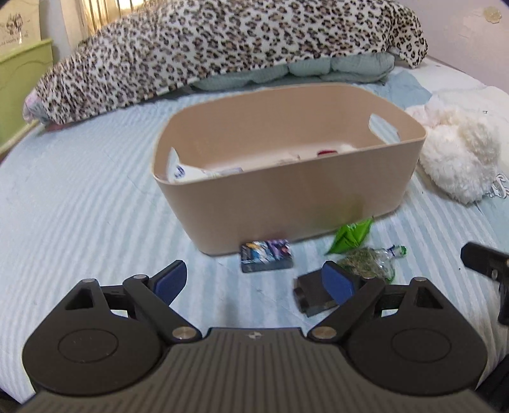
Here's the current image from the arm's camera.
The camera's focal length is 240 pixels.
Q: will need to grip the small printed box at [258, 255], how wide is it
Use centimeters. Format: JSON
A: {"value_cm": 3}
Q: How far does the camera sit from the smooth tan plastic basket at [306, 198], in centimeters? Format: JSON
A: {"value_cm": 21}
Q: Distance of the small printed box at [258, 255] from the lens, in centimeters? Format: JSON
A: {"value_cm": 23}
